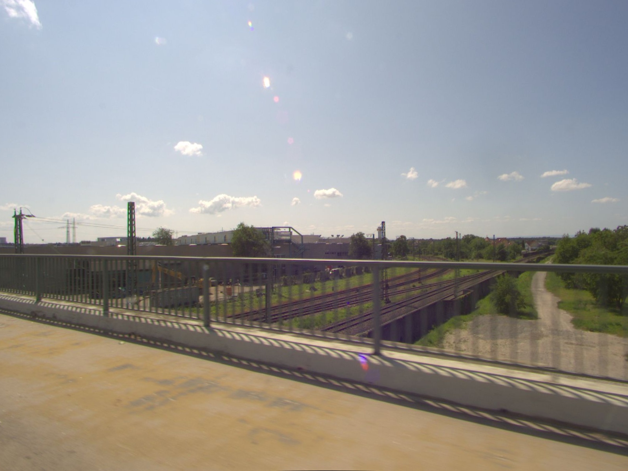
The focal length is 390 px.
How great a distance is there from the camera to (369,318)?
48.2m

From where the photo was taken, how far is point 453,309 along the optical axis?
48553 millimetres

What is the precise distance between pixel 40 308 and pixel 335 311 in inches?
1867

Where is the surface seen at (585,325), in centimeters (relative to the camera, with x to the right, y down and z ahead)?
(2933, 930, 4067)

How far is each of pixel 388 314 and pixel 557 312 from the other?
73.8 ft

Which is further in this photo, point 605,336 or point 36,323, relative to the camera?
point 605,336

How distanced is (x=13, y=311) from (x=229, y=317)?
44.5 meters

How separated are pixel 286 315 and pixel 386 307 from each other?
15.0 metres

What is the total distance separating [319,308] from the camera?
57117mm

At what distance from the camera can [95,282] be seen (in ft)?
22.1

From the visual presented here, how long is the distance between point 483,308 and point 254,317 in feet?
104

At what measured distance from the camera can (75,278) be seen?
23.3 feet

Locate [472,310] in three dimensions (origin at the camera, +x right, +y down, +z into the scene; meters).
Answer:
(23.37, 10.64, 55.77)

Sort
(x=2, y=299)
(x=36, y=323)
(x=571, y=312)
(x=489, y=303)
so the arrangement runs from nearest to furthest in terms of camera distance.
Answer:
1. (x=36, y=323)
2. (x=2, y=299)
3. (x=571, y=312)
4. (x=489, y=303)

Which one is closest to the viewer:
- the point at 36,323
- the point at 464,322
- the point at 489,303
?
the point at 36,323

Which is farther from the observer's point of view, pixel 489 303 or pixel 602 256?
pixel 489 303

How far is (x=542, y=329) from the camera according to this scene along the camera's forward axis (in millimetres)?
40551

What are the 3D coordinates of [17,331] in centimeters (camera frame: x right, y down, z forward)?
(-468, 145, 619)

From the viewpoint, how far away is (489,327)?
41559 millimetres

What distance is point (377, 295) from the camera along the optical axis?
374 cm

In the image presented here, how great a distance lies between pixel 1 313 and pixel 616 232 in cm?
8844

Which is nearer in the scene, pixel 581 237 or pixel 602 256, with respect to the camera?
pixel 602 256

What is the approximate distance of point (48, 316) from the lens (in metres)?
7.24
